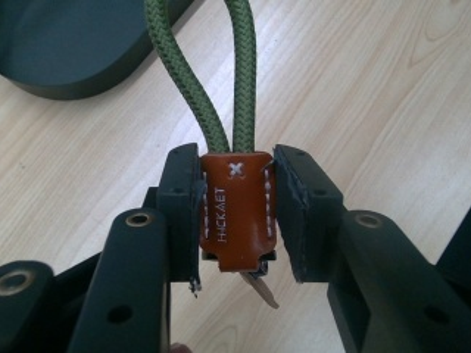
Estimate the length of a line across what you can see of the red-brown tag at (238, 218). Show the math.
True size: about 3.8 cm
Endpoints: (238, 153), (238, 271)
Apparent size = 271 - 153 = 118 px
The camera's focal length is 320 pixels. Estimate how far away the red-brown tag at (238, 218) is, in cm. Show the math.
Distance = focal length * true size / apparent size = 320 * 3.8 / 118 = 10.3 cm
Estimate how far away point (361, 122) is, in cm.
26.2
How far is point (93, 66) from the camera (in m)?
0.270
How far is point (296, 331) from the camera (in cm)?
23.8
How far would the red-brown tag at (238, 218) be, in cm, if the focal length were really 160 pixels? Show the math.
Distance = focal length * true size / apparent size = 160 * 3.8 / 118 = 5.2 cm
